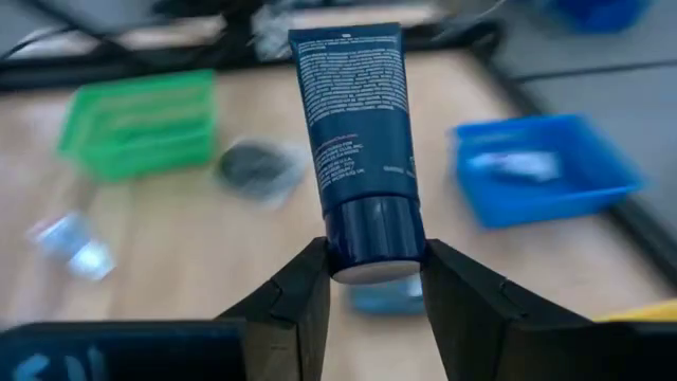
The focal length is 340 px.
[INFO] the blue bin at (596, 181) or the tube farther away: the blue bin
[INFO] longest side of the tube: 0.080 metres
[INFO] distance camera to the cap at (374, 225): 0.091 metres
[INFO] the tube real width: 0.030 metres
